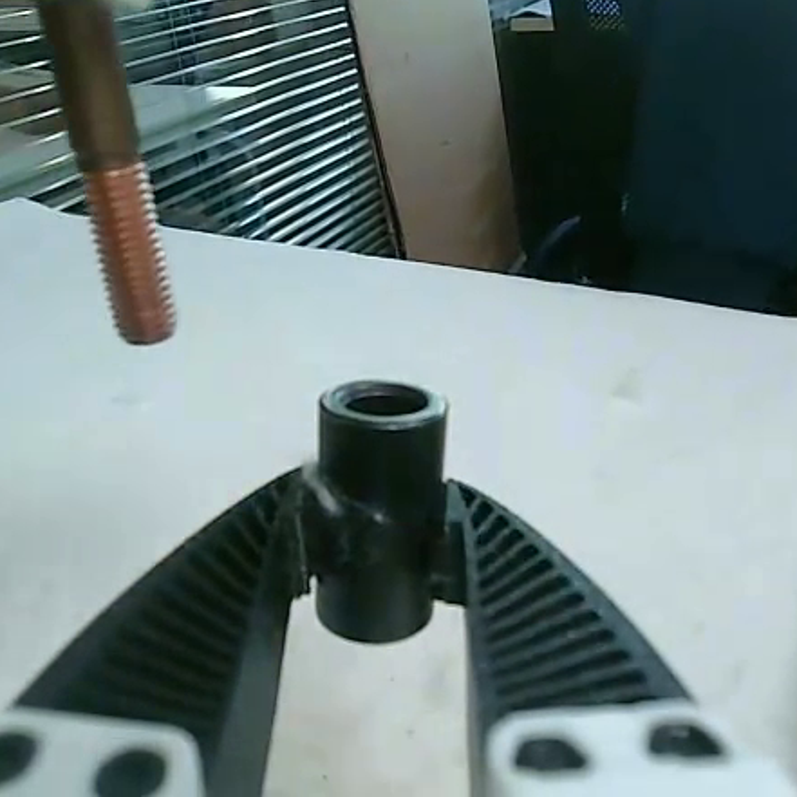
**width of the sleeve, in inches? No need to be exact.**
1 in

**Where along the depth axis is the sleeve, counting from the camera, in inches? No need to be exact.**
5 in

